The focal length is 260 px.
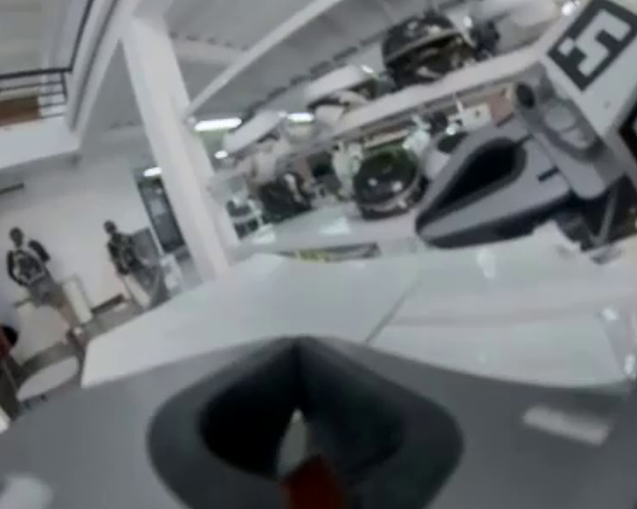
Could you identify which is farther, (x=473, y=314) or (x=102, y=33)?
(x=102, y=33)

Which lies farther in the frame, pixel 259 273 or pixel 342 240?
pixel 342 240

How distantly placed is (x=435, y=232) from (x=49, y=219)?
468.9 cm

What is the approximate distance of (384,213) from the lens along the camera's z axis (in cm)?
97.9

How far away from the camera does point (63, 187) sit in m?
2.767

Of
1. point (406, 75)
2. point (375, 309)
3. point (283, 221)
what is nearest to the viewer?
point (375, 309)

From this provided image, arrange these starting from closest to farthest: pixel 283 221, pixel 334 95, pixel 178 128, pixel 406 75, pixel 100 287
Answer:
pixel 406 75 → pixel 334 95 → pixel 178 128 → pixel 283 221 → pixel 100 287

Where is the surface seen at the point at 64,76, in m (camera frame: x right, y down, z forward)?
(-3.524, -2.344, 2.061)

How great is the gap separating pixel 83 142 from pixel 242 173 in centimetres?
292.9

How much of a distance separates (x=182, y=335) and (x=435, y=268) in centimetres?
61.7

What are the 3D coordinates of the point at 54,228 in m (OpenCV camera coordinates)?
(-3.848, -0.215, 2.701)

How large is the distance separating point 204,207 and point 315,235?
73.8 centimetres

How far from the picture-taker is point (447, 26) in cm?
56.8

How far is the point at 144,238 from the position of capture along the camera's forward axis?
4.013 meters

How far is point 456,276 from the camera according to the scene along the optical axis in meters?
0.495

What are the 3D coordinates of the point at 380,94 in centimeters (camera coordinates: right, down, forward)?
(26.2, -62.9, 90.1)

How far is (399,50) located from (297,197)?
1.218 metres

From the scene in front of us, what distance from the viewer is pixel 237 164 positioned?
1117 millimetres

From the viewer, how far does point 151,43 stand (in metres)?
1.060

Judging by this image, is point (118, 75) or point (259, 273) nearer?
point (259, 273)

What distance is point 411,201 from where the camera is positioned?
38.29 inches

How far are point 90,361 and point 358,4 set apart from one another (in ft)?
4.694

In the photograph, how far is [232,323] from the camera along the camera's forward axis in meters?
0.593
